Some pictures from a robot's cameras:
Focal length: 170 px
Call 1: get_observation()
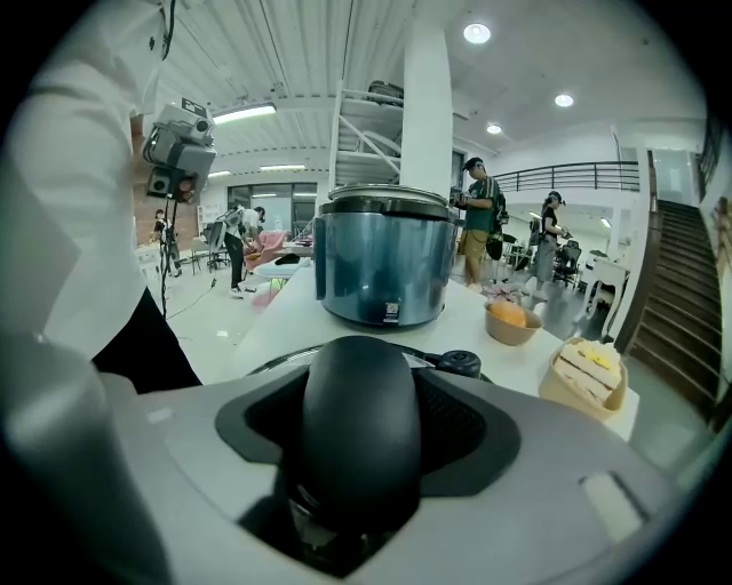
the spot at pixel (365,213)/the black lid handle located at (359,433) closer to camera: the black lid handle located at (359,433)
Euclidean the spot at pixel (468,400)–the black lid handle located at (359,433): 55 mm
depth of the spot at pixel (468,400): 64 mm
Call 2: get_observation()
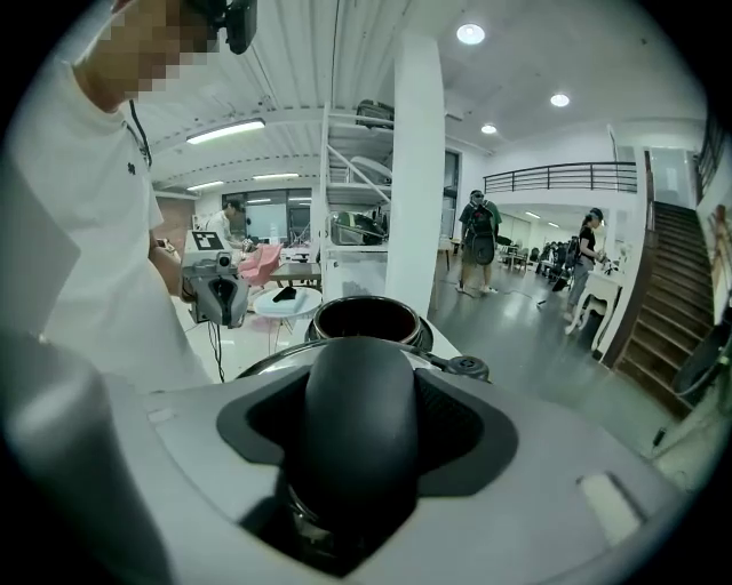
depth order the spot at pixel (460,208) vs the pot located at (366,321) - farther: the spot at pixel (460,208)
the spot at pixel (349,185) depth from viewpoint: 1054 mm
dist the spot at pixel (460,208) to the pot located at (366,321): 7635 mm
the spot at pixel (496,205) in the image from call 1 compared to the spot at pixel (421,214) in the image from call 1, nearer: the spot at pixel (421,214) in the image from call 1
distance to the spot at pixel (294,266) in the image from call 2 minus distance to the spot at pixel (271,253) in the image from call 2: -766 mm
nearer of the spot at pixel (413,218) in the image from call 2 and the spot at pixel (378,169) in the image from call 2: the spot at pixel (413,218) in the image from call 2
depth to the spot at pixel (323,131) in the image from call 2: 868 mm
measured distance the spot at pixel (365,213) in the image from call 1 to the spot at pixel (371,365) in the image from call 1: 179 mm
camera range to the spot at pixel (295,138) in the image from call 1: 2932 mm
